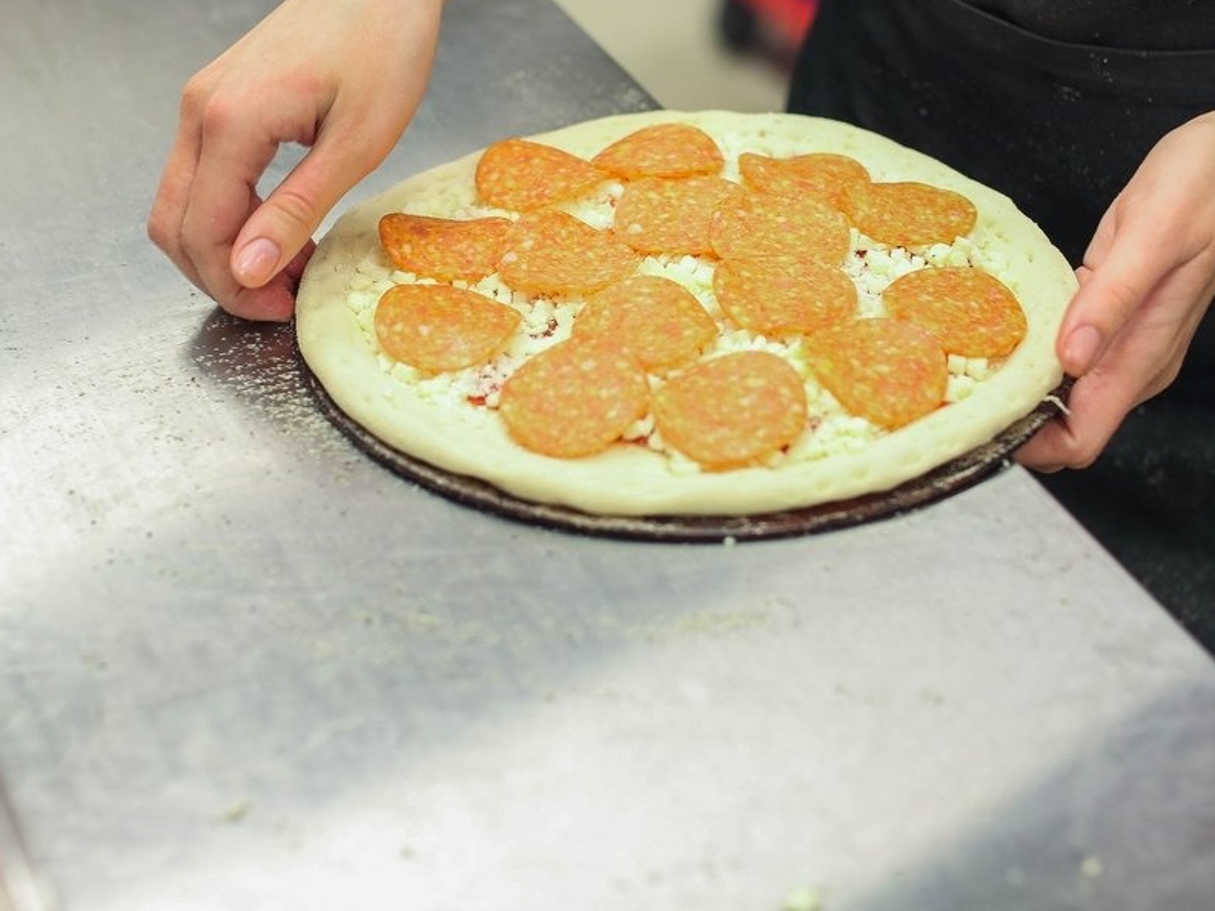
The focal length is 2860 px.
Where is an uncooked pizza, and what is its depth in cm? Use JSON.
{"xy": [688, 314], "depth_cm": 113.7}
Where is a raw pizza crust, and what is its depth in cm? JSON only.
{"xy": [644, 467], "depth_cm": 107.1}
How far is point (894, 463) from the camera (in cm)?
106.3
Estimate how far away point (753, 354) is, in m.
1.11
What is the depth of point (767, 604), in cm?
102.9
